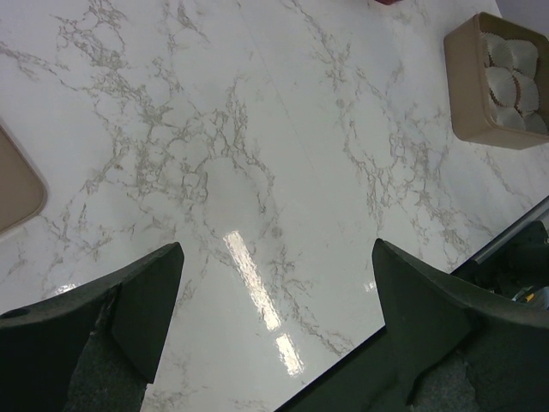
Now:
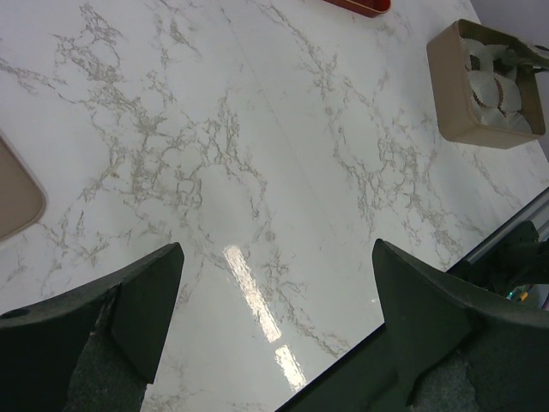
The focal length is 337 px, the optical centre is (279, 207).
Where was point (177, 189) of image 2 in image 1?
[183, 182]
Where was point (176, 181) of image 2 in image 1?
[181, 174]
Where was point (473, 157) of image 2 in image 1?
[486, 154]
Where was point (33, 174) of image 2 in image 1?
[34, 164]
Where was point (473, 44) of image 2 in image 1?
[492, 38]
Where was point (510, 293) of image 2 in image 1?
[516, 294]
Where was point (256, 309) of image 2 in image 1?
[260, 306]
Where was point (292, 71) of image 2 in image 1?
[303, 61]
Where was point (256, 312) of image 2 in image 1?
[260, 310]
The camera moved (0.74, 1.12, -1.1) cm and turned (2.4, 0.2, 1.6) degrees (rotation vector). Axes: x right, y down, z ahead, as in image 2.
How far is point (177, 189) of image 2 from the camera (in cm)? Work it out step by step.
In image 1: (183, 182)
Lens distortion: small
With the camera's turn undone = (183, 182) rotated by (-2.4, -0.2, -1.6) degrees = (181, 199)
Disparity in y = 199 - 189 = 10 px
Pixels from centre = 199 - 207 = -8 px
Depth = (focal length × move down - pixels from centre × move ahead) / disparity = (337 × 1.12 - (-8) × (-1.1)) / 10 = (377.44 - 8.8) / 10 = 368.64 / 10 = 36.9 cm
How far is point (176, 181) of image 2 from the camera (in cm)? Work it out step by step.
In image 1: (181, 174)
Lens distortion: small
With the camera's turn undone = (181, 174) rotated by (-2.4, -0.2, -1.6) degrees = (179, 191)
Disparity in y = 191 - 181 = 10 px
Pixels from centre = 191 - 207 = -16 px
Depth = (focal length × move down - pixels from centre × move ahead) / disparity = (337 × 1.12 - (-16) × (-1.1)) / 10 = (377.44 - 17.6) / 10 = 359.84 / 10 = 36.0 cm
